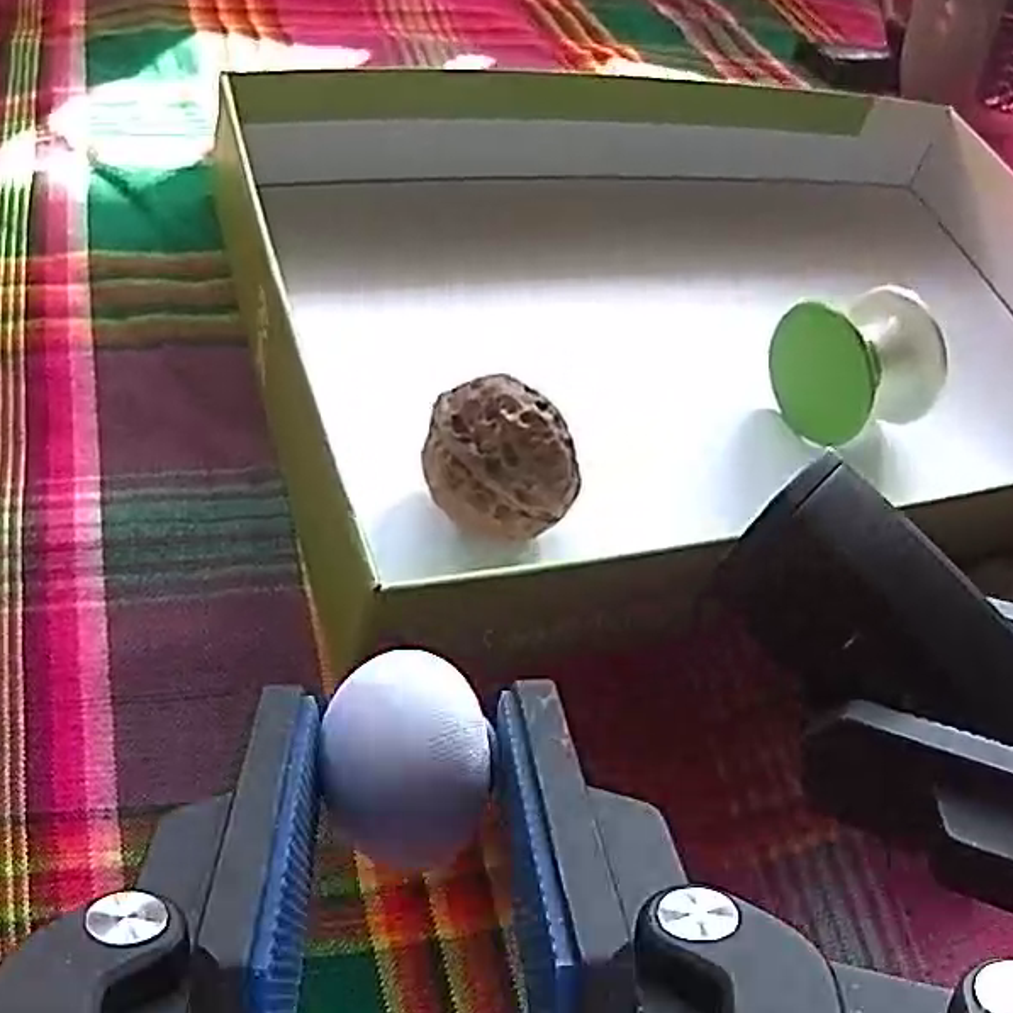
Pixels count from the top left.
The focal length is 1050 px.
[request] If the picture were rotated 270 degrees clockwise, would the brown walnut appear below or above the green-and-white spool?
[reply] below
[request] Should the camera pan right to bring the green-and-white spool to the centre of the shot?
[reply] yes
[request] Scanning this photo from top to bottom, which do you reach first, the white ball or the green-and-white spool?
[reply] the green-and-white spool
